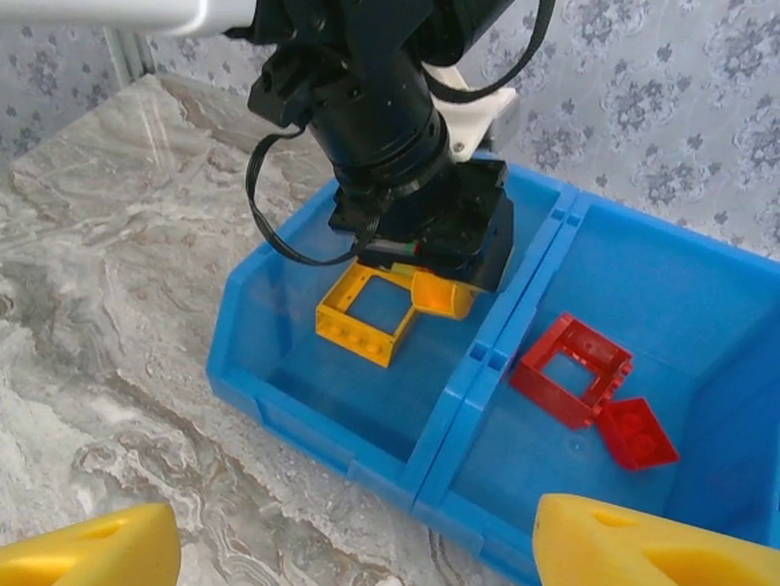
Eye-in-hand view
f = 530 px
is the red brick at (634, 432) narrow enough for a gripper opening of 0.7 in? no
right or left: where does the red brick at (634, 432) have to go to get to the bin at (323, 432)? left
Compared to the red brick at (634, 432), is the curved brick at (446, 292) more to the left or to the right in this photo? left
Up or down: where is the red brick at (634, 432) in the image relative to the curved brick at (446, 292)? down
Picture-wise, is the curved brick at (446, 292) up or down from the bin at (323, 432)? up
